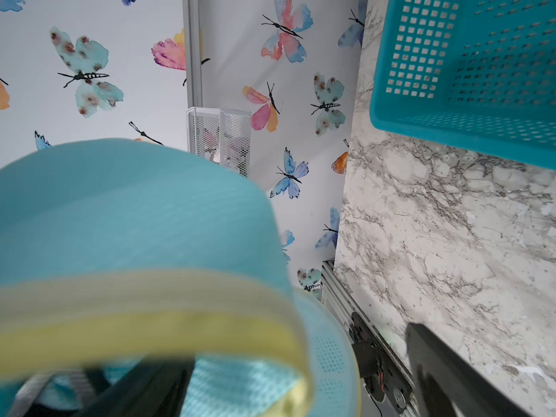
- approach-axis distance from the gripper tips to the rectangular teal slotted plastic basket at pixel (x=499, y=77): 26.1cm
- tool-frame planar TCP move to the rectangular teal slotted plastic basket at pixel (x=499, y=77): 24.9cm to the right; 9.3cm up
